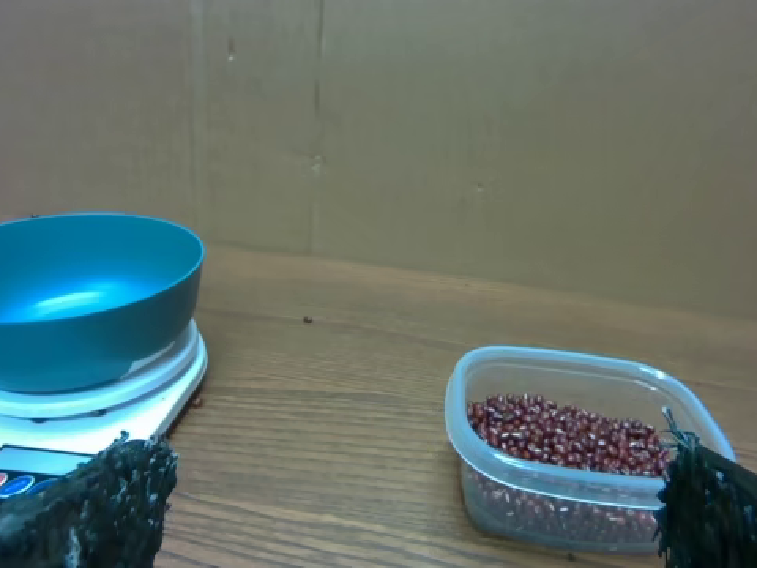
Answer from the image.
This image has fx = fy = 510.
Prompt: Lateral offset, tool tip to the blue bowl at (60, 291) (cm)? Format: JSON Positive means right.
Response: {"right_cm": -28.2}

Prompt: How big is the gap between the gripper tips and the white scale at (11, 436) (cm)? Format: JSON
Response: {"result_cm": 31.8}

